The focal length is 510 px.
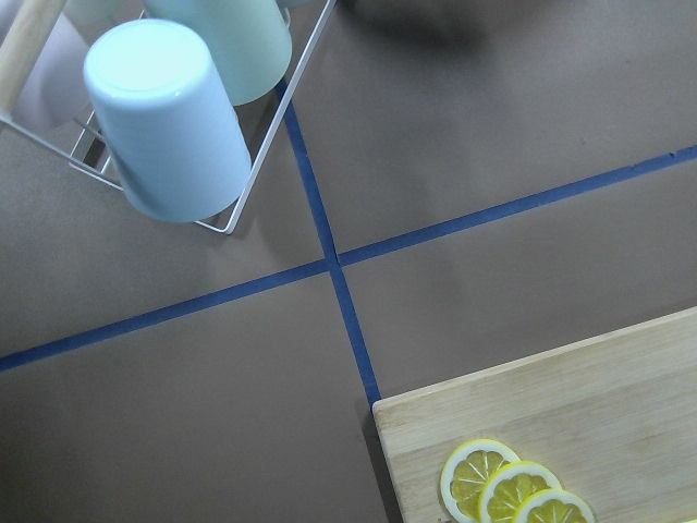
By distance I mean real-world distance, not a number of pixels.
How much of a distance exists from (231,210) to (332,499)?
22.3cm

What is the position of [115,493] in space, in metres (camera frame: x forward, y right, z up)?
(0.367, -0.169, -0.166)

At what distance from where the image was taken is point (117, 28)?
0.796ft

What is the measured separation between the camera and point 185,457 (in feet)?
1.208

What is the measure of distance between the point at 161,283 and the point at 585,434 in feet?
1.055

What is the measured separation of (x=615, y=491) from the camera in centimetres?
34.4

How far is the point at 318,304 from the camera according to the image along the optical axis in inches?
14.80

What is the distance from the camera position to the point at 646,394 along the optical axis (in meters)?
0.349

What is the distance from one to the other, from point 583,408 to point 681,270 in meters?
0.127

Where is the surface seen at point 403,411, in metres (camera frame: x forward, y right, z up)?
(0.353, 0.038, -0.102)

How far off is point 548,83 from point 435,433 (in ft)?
0.897

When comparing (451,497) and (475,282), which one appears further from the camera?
(475,282)

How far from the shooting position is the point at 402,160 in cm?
38.4

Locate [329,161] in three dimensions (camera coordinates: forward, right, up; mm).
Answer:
(386, -15, 78)

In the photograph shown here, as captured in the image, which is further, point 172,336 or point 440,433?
point 172,336

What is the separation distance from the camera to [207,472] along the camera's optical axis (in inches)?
14.44

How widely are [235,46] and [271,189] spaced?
0.395ft

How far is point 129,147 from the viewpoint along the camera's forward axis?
24.5 cm

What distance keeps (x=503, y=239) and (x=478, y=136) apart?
0.080 metres

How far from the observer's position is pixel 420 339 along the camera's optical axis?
1.218 feet

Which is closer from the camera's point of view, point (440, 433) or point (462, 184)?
point (440, 433)
